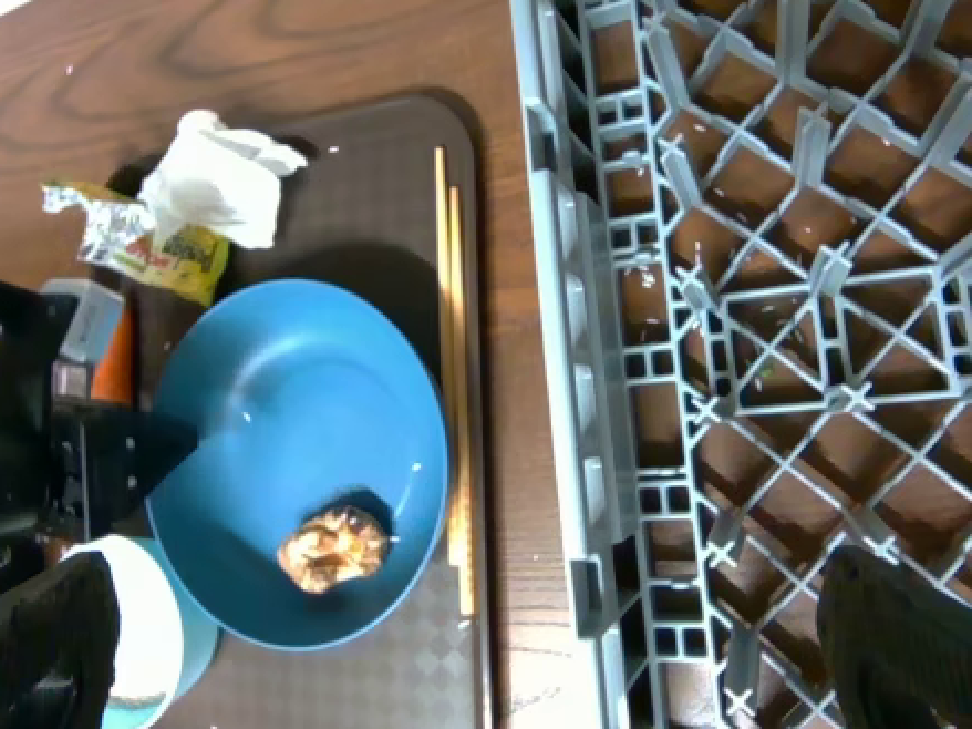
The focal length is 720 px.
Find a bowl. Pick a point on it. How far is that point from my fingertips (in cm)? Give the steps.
Where the fingertips would meet: pixel (472, 610), depth ≈ 9.5 cm
Bowl: pixel (295, 380), depth ≈ 44.9 cm
Forward = object depth − fingertip depth = 44.9 − 9.5 = 35.4 cm
Right of the fingertips ≈ -11.1 cm
Down from the fingertips ≈ -1.4 cm
Distance = √(forward² + right² + down²) = √(35.4² + (-11.1)² + (-1.4)²) = 37.1 cm
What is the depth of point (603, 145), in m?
0.38
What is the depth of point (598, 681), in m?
0.27
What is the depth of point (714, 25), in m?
0.35
